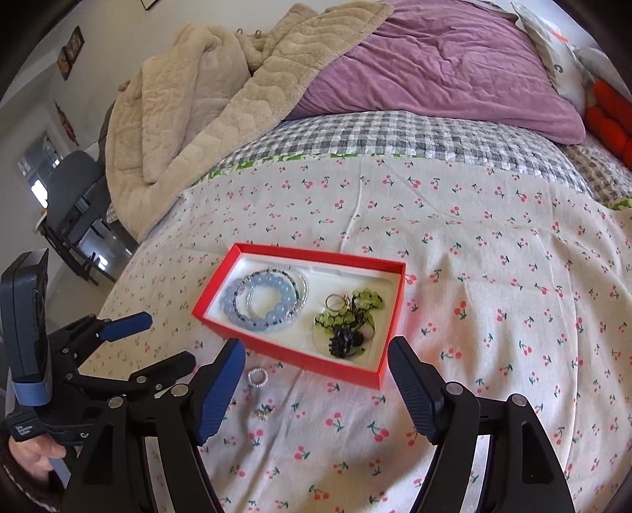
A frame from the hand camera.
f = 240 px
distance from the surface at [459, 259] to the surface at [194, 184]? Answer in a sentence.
The surface at [194, 184] lies at a distance from the surface at [459, 259] of about 55.0 cm.
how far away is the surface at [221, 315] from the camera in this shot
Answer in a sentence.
From the viewpoint of this photo, the surface at [221, 315] is 22.3 cm away.
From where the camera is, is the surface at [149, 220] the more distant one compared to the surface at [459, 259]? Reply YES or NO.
YES.
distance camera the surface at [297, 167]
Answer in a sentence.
The surface at [297, 167] is at a depth of 35.7 cm.
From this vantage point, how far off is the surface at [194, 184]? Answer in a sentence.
The z-distance from the camera to the surface at [194, 184] is 49.0 cm.
